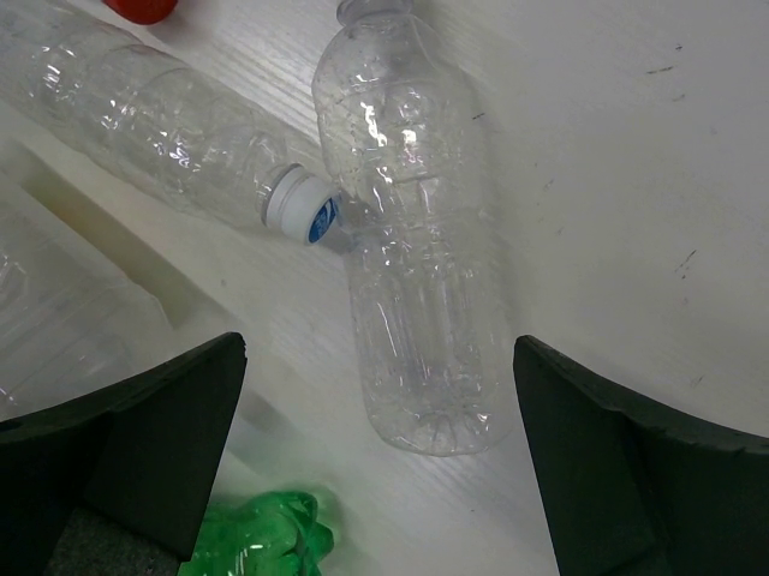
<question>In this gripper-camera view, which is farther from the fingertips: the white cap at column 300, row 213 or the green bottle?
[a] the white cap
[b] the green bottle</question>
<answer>b</answer>
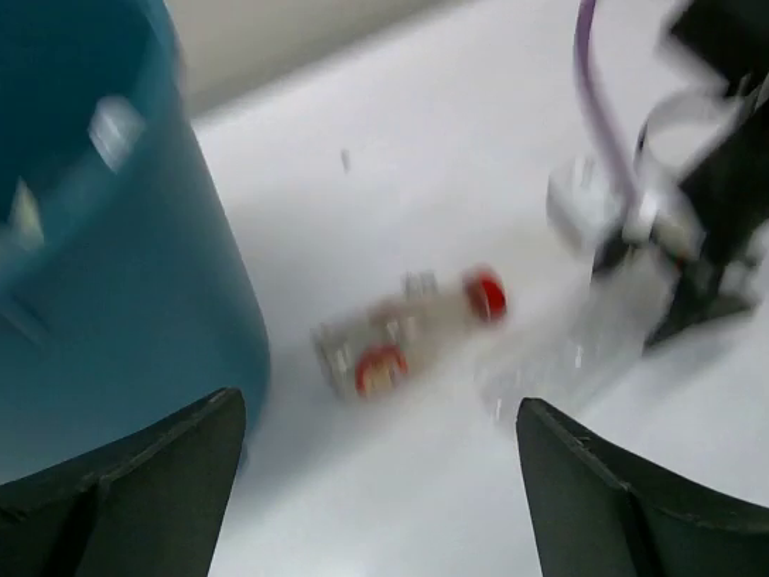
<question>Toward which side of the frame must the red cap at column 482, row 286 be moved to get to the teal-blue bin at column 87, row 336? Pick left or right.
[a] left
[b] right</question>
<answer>a</answer>
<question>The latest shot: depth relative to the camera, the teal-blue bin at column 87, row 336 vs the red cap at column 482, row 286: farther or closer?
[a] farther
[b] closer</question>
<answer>b</answer>
